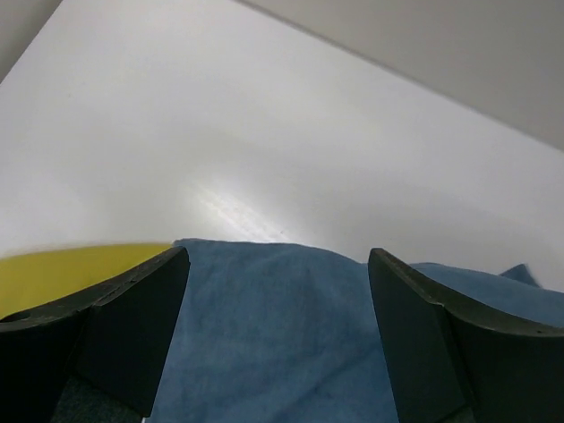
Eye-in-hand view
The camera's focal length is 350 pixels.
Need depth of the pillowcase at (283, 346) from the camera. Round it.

34 centimetres

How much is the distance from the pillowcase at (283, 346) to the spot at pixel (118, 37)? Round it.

59 centimetres

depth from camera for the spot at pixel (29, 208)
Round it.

59 centimetres

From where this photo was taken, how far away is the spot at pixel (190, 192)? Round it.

51 centimetres

